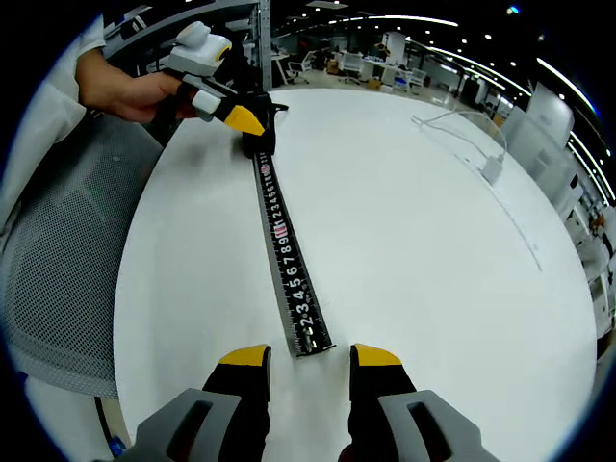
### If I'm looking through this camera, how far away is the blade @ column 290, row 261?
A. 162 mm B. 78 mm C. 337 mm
A.

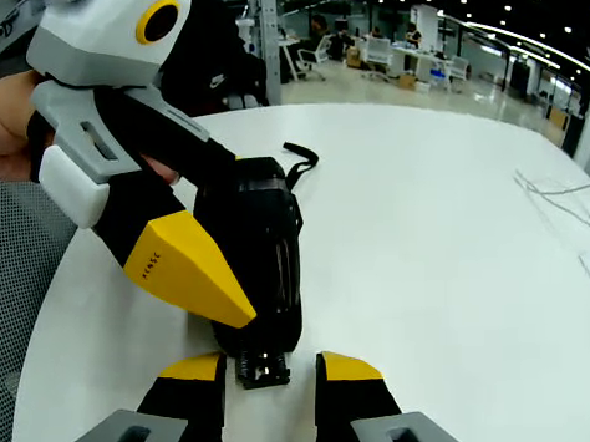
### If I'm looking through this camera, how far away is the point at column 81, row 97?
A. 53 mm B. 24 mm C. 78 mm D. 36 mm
C.

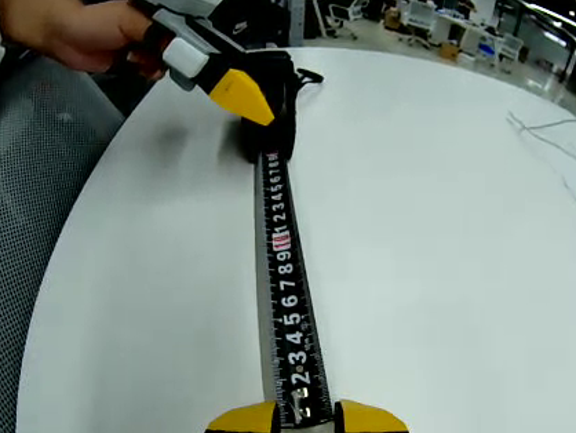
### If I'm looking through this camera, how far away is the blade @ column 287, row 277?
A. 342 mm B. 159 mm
B.

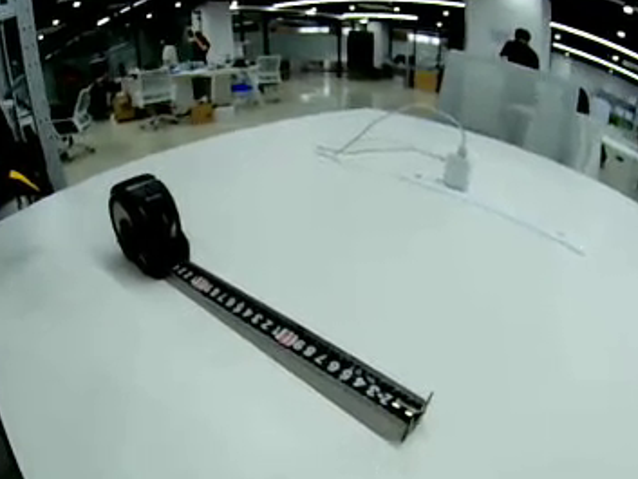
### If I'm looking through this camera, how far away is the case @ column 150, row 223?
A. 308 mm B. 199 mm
A.

